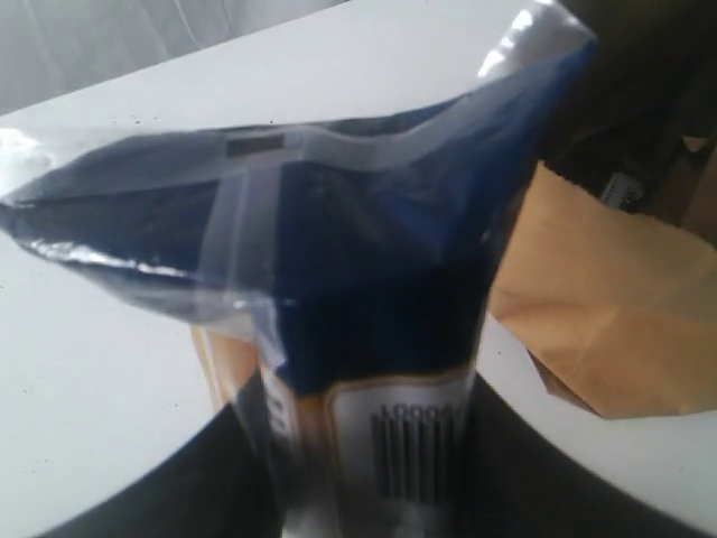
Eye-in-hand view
Out of the spot at pixel x=326, y=35 and the spot at pixel x=553, y=256, the one further from the camera is the spot at pixel x=326, y=35.
The camera is separated from the spot at pixel x=205, y=436 by eight centimetres.
Looking through the camera, the spot at pixel x=620, y=258 is about eighteen centimetres away.
From where the picture was taken, the spot at pixel x=537, y=295 is about twenty-seven centimetres away.
